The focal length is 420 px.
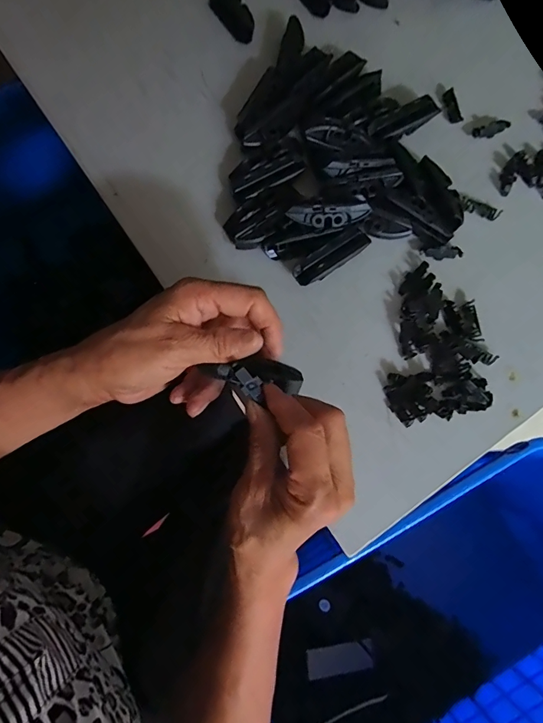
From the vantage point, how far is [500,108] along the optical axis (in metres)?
0.40

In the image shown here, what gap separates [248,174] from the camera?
364mm

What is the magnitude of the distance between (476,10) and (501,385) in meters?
0.39

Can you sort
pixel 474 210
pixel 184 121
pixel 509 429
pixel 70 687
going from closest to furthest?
pixel 70 687
pixel 509 429
pixel 474 210
pixel 184 121

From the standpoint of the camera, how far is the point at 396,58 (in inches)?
16.33

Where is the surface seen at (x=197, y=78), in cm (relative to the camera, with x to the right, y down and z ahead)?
(-7.4, -28.4, 41.6)

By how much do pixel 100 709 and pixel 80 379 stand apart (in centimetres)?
19.8

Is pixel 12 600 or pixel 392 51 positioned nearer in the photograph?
pixel 12 600

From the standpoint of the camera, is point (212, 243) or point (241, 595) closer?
point (241, 595)

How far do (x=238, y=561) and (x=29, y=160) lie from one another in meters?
0.95

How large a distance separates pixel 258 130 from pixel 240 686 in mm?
435

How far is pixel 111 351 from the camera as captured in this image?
24.1 cm

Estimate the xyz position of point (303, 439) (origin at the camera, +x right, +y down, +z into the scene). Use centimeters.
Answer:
(1.8, 4.4, 23.3)

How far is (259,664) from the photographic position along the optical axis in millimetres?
288

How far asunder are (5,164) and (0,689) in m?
0.95

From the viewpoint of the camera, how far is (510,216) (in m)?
0.37

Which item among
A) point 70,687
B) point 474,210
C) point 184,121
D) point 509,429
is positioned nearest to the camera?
point 70,687

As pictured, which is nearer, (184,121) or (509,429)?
(509,429)

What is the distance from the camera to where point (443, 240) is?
35.9cm

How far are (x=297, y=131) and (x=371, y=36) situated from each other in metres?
0.13

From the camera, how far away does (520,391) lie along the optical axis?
33.7 cm

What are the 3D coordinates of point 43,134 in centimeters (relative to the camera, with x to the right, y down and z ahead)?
(-45.9, -45.6, 83.7)

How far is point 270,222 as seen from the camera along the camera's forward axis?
13.95 inches
